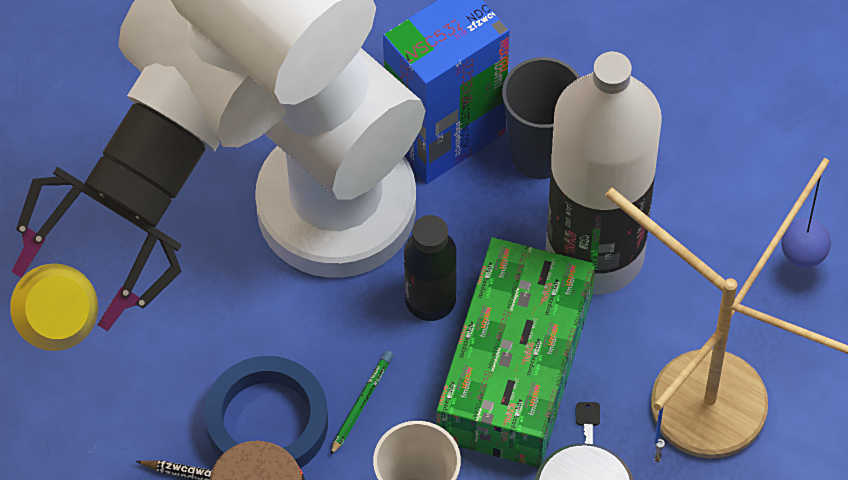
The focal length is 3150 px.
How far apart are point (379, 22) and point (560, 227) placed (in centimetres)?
32.2

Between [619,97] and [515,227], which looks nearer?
[619,97]

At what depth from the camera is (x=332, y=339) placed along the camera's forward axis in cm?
274.5

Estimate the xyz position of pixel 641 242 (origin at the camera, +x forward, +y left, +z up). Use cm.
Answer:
(272.0, -18.8, -0.2)

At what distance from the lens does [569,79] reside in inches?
108.49

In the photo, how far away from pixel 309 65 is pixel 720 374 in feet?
1.574

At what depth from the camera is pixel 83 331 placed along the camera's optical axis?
249.8cm

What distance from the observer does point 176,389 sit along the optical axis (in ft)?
8.933

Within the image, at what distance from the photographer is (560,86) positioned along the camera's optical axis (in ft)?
9.100

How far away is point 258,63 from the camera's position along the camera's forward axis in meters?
2.395

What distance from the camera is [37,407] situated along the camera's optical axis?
8.908 feet

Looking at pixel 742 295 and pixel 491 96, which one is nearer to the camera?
pixel 742 295

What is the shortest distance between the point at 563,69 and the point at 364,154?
0.770ft

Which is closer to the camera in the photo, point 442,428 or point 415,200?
point 442,428

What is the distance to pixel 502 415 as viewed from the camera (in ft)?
8.664

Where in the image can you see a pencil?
[178,469]

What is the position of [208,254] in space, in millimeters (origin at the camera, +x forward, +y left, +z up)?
(2785, 191, -13)

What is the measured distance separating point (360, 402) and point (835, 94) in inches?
20.86
